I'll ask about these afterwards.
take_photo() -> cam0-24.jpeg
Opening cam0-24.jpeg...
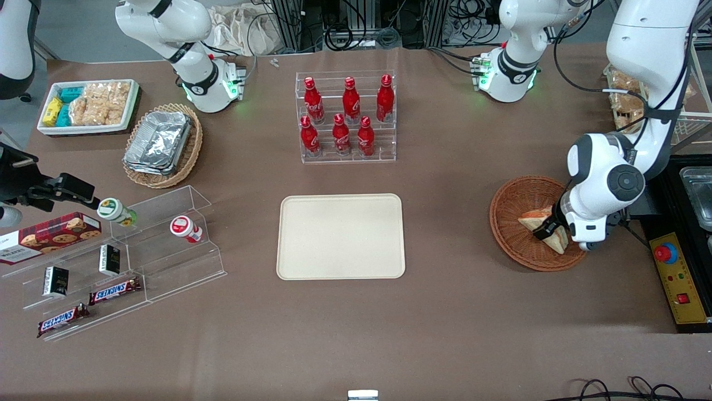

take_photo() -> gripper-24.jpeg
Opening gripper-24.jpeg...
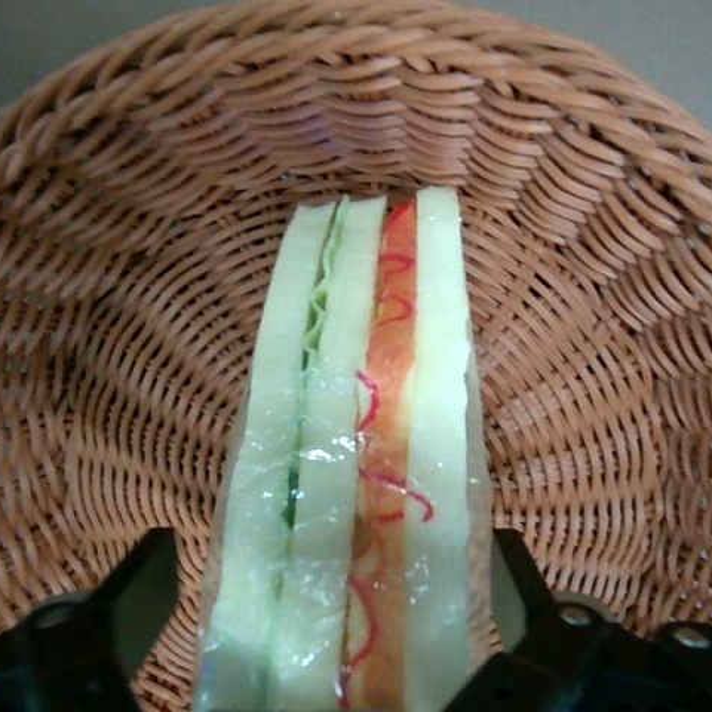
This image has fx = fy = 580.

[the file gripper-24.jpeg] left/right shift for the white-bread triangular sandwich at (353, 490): 5 mm right
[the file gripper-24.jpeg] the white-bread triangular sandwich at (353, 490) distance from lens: 112 mm
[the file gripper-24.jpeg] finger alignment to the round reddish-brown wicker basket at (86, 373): 94 mm left, then 42 mm up
